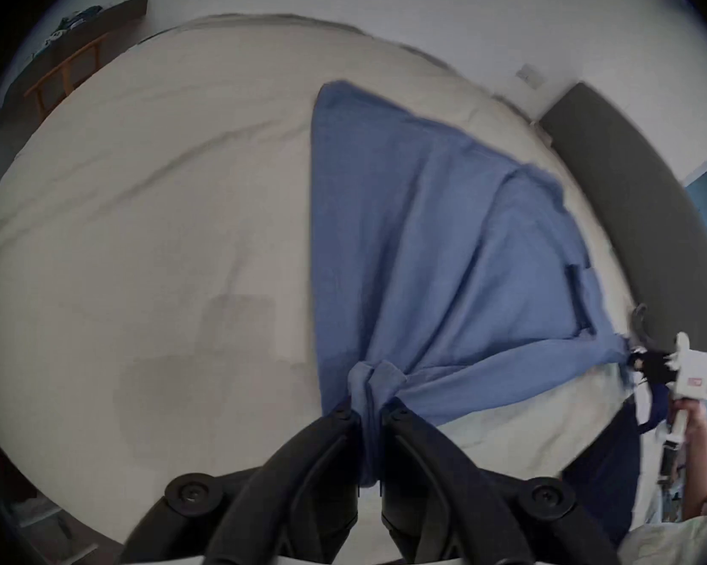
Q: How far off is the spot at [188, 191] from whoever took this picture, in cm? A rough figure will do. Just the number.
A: 17
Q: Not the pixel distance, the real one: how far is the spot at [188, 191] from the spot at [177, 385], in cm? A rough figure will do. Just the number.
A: 16
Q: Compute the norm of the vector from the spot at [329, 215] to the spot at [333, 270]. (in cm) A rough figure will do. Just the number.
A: 5
